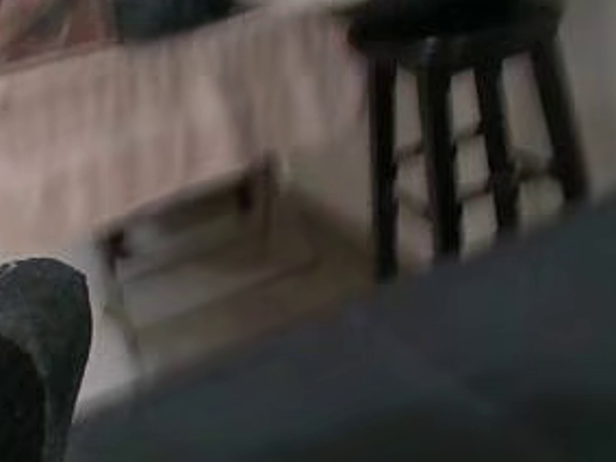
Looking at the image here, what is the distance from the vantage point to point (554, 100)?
1066mm

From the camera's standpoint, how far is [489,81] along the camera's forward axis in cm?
104.1

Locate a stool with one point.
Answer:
[469,96]

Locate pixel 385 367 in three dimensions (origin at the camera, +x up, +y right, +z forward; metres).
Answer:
(-0.056, 0.032, 0.372)

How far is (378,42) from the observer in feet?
3.338

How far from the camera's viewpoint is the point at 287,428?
344mm

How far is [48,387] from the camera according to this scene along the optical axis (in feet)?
0.281

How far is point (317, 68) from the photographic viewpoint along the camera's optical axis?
1.199 meters

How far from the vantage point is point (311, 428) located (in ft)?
1.123

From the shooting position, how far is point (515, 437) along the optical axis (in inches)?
12.72
